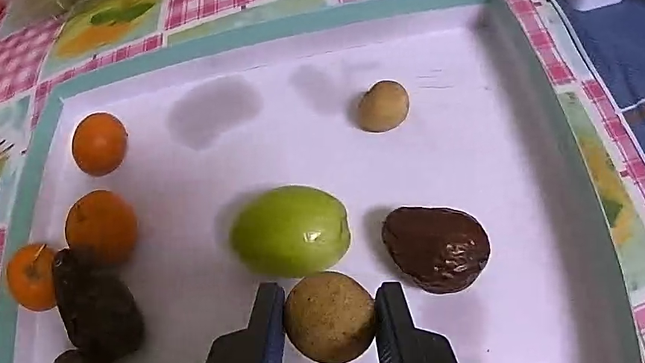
Query: Can you see a brown round fruit?
Result: Yes
Query: How far should the jaws open to grab the small brown fruit at [383, 107]? [cm] Just the number.
Result: 2.7
Query: At which pixel can you see a green apple, and how far away, in cm?
Result: [291, 230], 17.5 cm
Query: Locate the tray and estimate the distance from the camera (cm).
Result: [484, 353], 16.8 cm
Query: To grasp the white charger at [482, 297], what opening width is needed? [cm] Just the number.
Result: Not in frame
